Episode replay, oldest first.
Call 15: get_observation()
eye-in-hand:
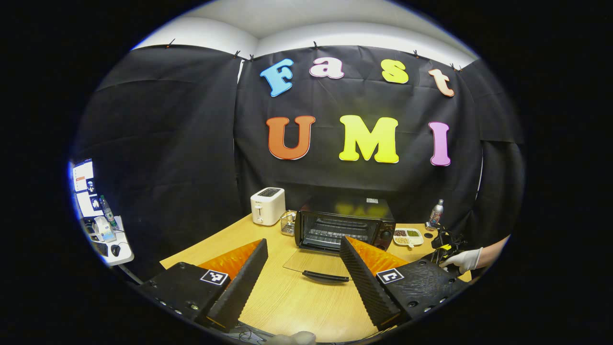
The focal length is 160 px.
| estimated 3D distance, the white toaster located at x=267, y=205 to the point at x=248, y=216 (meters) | 0.215 |
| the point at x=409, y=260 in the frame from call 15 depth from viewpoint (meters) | 0.414 |
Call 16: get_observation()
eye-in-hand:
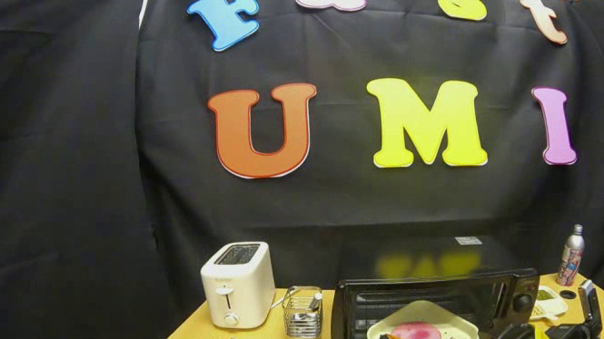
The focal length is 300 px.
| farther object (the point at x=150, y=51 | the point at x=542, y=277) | point at x=150, y=51 |
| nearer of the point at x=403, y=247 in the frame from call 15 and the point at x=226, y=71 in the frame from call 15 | point at x=403, y=247 in the frame from call 15 |
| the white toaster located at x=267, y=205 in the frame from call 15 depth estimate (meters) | 0.711 |
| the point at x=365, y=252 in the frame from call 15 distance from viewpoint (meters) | 0.107 |
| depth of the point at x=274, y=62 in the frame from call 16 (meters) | 0.865 |
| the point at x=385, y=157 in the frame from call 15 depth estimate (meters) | 0.816 |
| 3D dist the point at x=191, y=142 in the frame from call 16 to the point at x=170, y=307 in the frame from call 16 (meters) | 0.627 |
